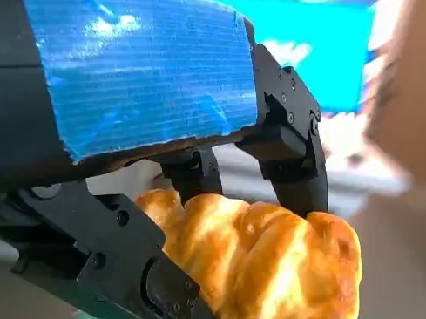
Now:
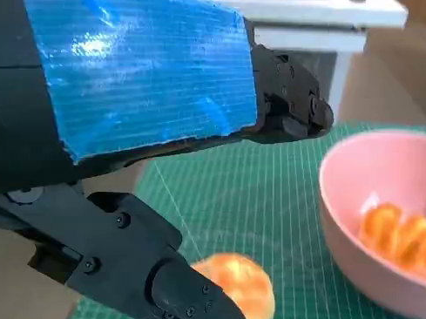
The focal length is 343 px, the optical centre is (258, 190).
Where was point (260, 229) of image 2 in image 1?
out of view
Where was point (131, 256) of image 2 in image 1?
on the gripper
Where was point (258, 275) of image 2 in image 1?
out of view
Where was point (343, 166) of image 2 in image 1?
out of view
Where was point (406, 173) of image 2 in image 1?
out of view
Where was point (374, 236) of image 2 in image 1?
out of view
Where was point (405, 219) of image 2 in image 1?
out of view
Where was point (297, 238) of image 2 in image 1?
out of view
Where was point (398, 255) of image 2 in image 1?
out of view
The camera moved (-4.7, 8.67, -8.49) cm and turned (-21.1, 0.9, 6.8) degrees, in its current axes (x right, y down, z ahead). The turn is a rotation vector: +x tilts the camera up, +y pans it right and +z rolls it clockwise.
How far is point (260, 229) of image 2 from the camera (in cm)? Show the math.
Same point in image 1: out of view, so can't triangulate
Depth ≈ 36.2 cm
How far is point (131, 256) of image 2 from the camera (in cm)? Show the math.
Same point in image 1: it moves with the camera, so can't triangulate
Depth ≈ 8.3 cm
